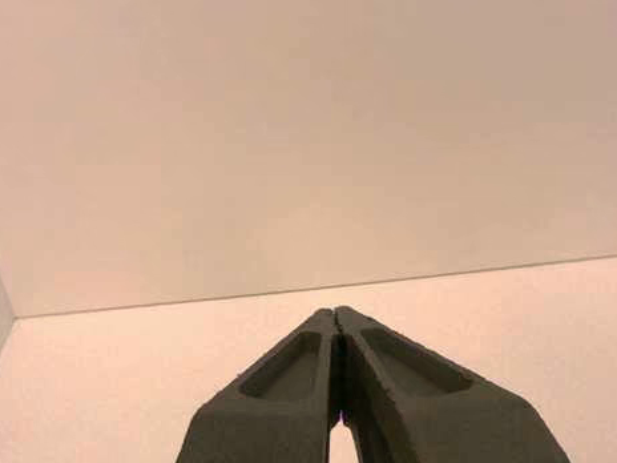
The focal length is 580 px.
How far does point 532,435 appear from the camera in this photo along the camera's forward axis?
0.075 meters

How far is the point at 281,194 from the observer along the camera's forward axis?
23.78 inches

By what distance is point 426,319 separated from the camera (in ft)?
2.036

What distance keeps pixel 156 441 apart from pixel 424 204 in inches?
14.16

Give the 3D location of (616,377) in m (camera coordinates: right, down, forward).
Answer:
(0.290, 0.138, 0.546)

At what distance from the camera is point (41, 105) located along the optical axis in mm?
532

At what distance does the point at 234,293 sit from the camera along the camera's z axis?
0.664 m

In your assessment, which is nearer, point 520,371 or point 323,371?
point 323,371

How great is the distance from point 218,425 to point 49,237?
1.916 feet

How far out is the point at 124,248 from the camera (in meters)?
0.618

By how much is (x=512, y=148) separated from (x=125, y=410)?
1.531 ft

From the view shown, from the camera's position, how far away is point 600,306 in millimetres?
624

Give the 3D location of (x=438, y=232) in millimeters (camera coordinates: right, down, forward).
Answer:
(145, 1, 648)

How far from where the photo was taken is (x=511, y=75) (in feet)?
1.843

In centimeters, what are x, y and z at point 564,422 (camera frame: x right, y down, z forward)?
(22.5, 16.9, 50.9)

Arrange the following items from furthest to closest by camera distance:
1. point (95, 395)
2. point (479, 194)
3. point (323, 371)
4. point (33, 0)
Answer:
point (479, 194) > point (95, 395) > point (33, 0) > point (323, 371)

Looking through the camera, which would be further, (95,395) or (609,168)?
(609,168)

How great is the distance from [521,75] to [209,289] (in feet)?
1.309

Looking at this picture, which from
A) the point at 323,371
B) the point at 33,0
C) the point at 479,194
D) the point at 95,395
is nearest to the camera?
the point at 323,371

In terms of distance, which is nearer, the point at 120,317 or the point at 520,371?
the point at 520,371

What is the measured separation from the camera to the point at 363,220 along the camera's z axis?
2.067ft

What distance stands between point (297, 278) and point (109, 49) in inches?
12.24

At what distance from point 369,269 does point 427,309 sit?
8.0cm
